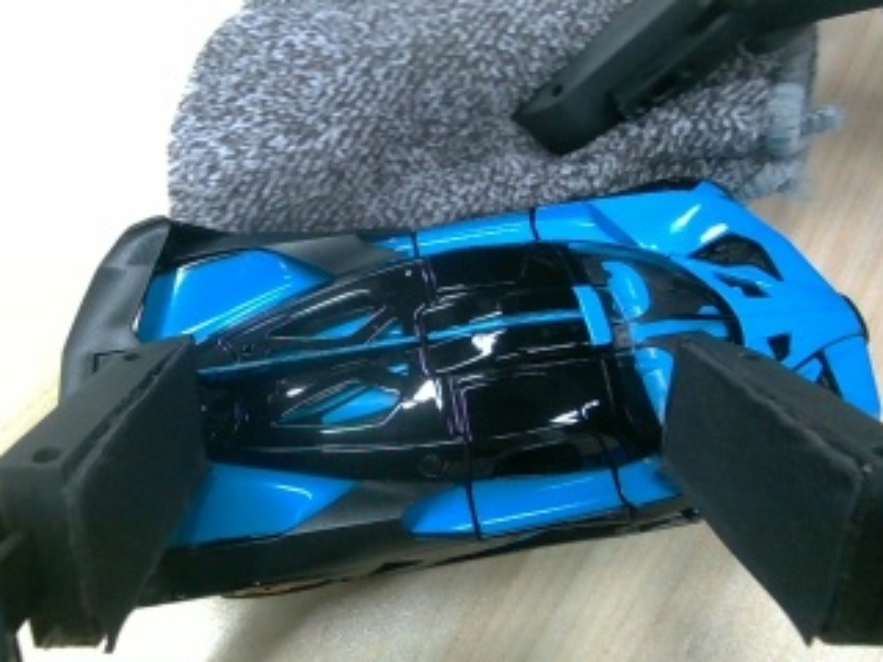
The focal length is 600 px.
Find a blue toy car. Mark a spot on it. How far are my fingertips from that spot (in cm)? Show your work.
Where the fingertips would meet: at (426, 371), depth ≈ 11.4 cm
Blue toy car: at (434, 365), depth ≈ 9.3 cm
Forward = object depth - fingertip depth = 9.3 - 11.4 = -2.1 cm
Right of the fingertips ≈ 0.0 cm
Down from the fingertips ≈ -0.2 cm
Distance = √(forward² + right² + down²) = √((-2.1)² + 0.0² + (-0.2)²) = 2.1 cm
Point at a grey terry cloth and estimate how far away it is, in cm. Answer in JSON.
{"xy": [343, 131], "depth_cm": 12.2}
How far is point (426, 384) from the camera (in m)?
0.09
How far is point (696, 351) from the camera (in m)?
0.08
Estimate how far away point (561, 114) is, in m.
0.13
